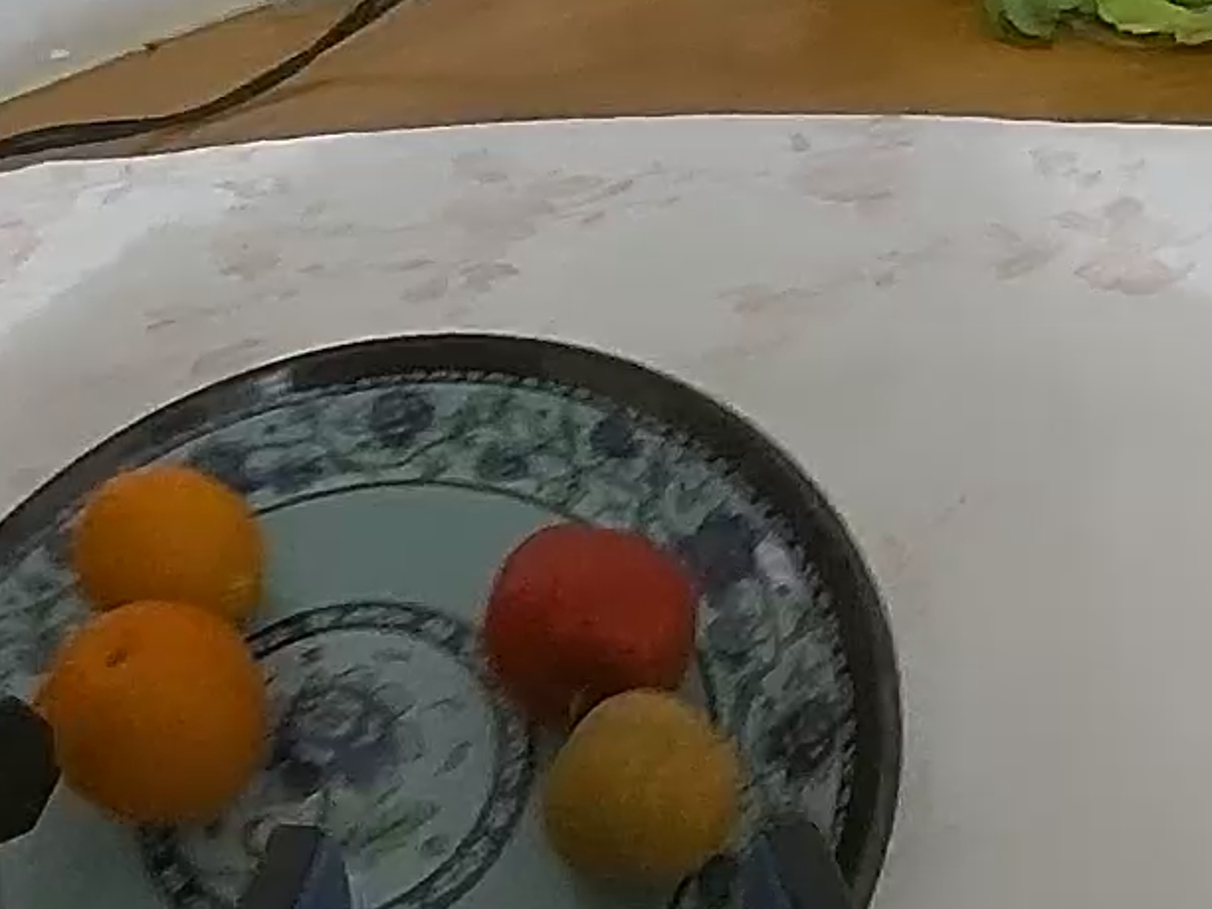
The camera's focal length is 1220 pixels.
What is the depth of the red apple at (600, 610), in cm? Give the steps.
True size ≈ 3.1 cm
Opposite edges: (485, 650), (689, 580)
Size in pixels = √((689 − 485)² + (650 − 580)²) = 216 px
Depth = focal length × true size / size in pixels = 1220 × 3.1 / 216 = 17.5 cm
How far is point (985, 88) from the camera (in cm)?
31.7
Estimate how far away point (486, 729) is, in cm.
19.2
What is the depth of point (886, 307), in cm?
24.8
